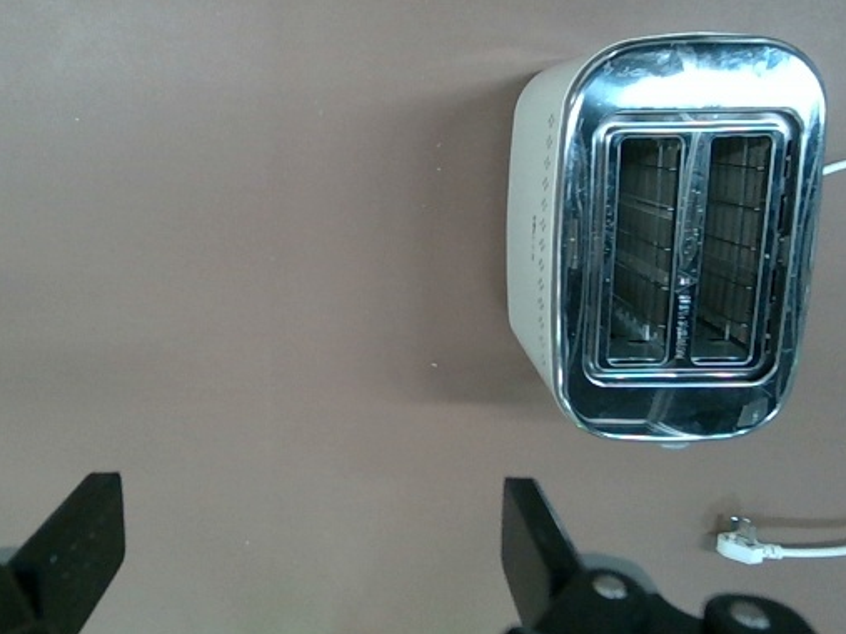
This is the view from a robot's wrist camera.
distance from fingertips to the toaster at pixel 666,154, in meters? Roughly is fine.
0.32 meters, roughly.
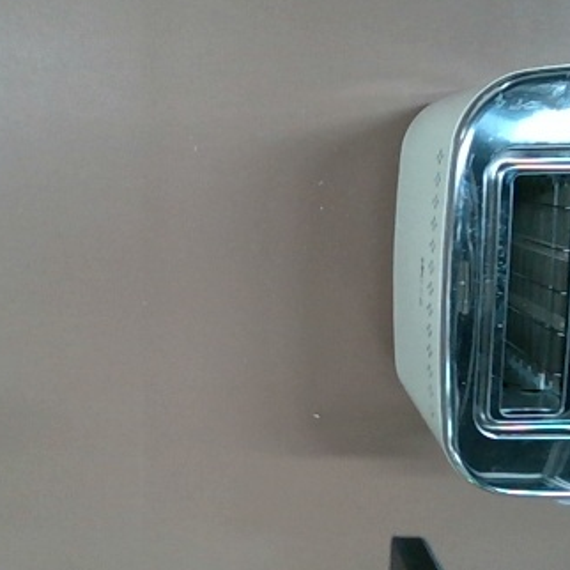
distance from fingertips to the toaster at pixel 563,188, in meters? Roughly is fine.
0.32 meters, roughly.
